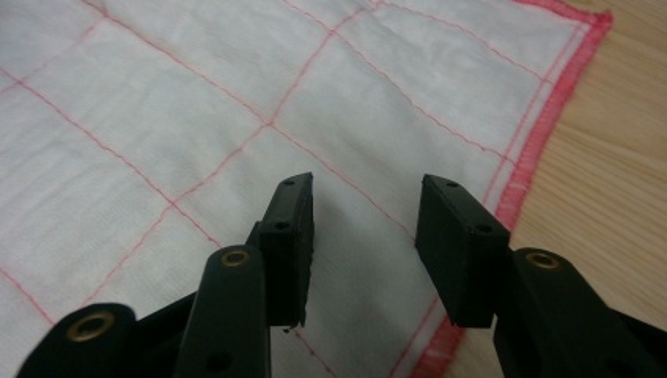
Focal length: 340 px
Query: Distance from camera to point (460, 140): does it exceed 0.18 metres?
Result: No.
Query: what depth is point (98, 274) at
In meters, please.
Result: 0.089 metres.
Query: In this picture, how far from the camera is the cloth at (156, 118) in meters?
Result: 0.129 metres.
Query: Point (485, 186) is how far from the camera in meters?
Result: 0.121 metres.
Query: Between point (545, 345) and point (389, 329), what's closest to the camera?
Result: Point (545, 345).
